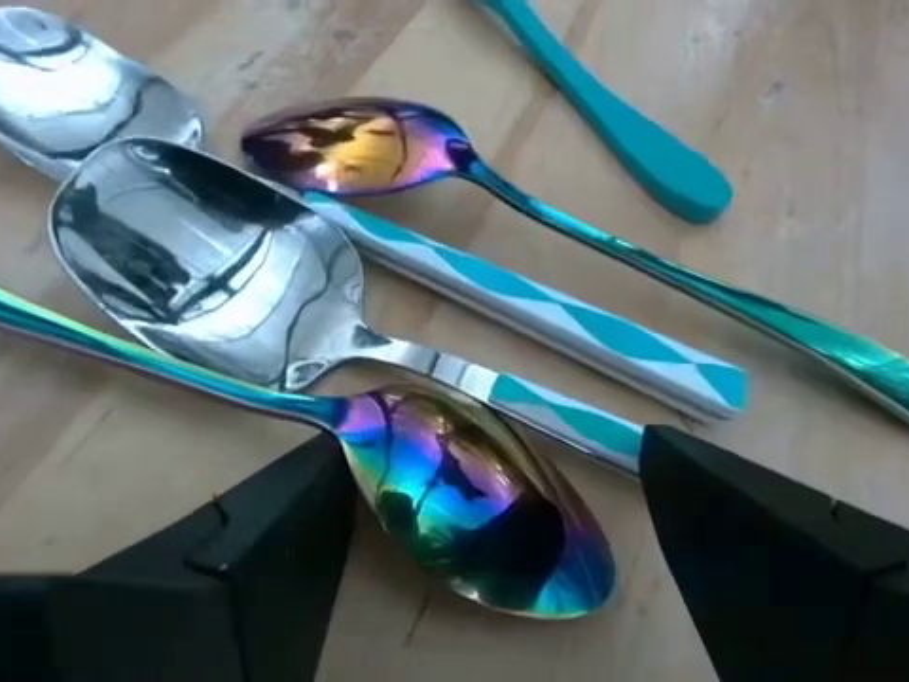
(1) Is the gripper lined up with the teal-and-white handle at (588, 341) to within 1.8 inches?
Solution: Yes
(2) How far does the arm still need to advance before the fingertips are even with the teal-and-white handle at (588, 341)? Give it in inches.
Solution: Roughly 0.4 inches
